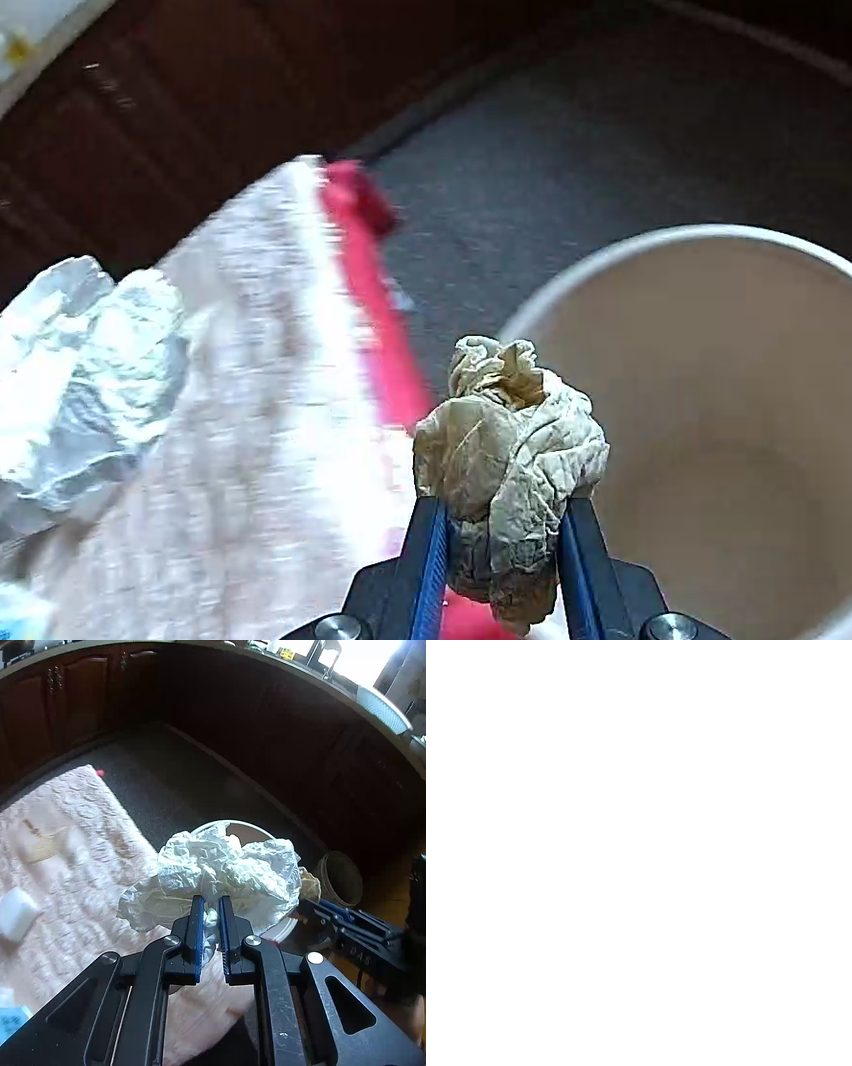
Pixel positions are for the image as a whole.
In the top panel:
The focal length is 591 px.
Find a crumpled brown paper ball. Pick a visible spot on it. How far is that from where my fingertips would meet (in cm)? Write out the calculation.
Where the fingertips would meet: pixel (494, 527), depth: about 12.9 cm
Crumpled brown paper ball: pixel (507, 454), depth: about 11.9 cm
Ahead = object depth - fingertip depth = 11.9 - 12.9 = -1.0 cm
Right of the fingertips: about 0.3 cm
Down from the fingertips: about -1.8 cm
Straight-line distance = sqrt(ahead^2 + right^2 + down^2) = sqrt((-1.0)^2 + 0.3^2 + (-1.8)^2) = 2.1 cm
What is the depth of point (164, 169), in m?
1.20
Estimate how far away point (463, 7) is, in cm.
127.7
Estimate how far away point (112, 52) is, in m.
0.96
